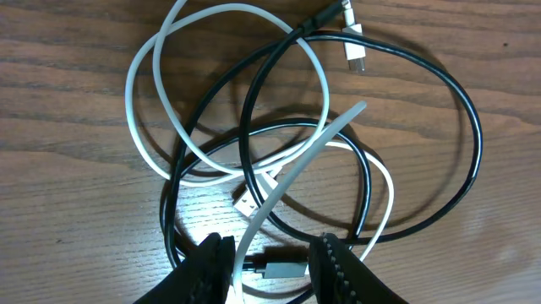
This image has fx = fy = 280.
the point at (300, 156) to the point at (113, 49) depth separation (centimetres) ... 3
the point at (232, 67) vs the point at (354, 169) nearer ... point at (232, 67)
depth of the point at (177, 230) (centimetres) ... 15
